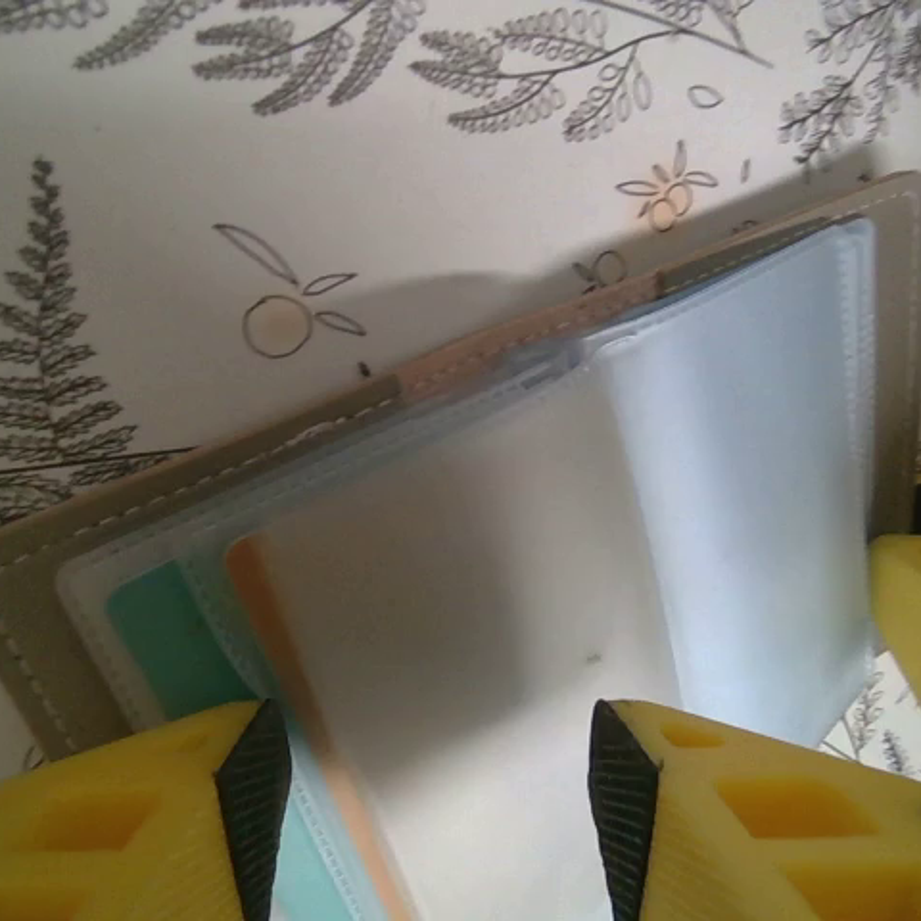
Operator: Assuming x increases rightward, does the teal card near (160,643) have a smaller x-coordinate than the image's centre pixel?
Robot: yes
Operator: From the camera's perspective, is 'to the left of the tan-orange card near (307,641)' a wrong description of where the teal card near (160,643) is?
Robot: no
